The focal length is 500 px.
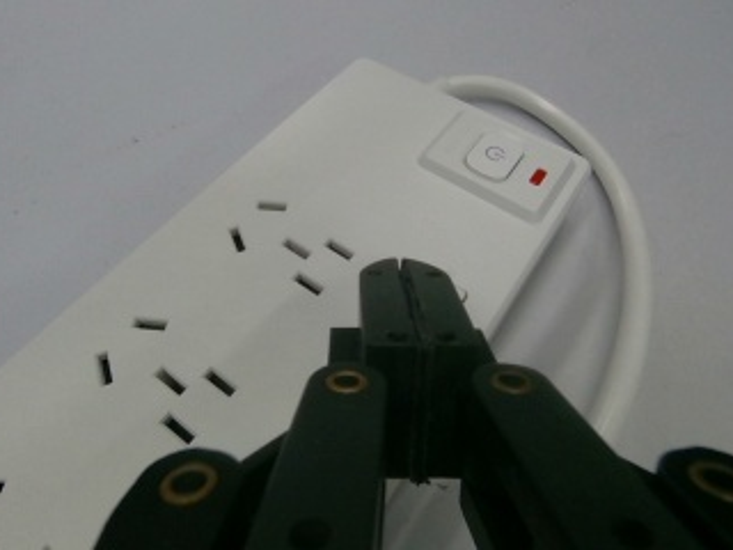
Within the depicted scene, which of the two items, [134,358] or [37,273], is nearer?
[134,358]

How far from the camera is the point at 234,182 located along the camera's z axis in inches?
5.45

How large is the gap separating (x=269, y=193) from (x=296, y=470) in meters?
0.095

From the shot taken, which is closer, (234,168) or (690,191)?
(234,168)

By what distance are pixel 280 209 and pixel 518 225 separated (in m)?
0.064

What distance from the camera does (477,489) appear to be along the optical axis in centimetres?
7.3

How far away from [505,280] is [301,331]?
52 millimetres

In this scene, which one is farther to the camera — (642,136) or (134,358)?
(642,136)

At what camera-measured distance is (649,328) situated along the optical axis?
14.7cm

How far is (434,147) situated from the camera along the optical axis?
0.478 feet

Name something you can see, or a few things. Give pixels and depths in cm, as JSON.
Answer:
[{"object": "red indicator", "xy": [539, 177], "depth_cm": 14.1}, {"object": "white power strip", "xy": [239, 310], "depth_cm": 11.8}, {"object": "power button", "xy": [493, 156], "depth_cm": 14.4}]

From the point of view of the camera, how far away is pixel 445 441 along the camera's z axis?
0.257ft

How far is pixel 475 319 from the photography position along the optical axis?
0.115 meters

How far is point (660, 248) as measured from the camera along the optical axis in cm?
16.3

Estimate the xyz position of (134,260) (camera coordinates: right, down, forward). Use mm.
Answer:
(-59, -4, 124)

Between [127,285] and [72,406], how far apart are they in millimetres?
31

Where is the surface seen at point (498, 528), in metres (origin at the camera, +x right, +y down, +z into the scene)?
(0.018, 0.034, 0.067)

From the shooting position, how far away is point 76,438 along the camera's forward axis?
101mm
